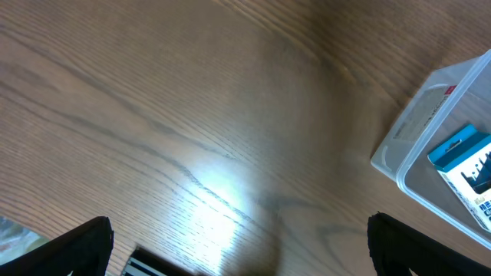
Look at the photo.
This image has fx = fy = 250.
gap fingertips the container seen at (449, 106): 27.7 cm.
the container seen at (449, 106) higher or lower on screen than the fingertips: Higher.
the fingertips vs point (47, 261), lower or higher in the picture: Higher.
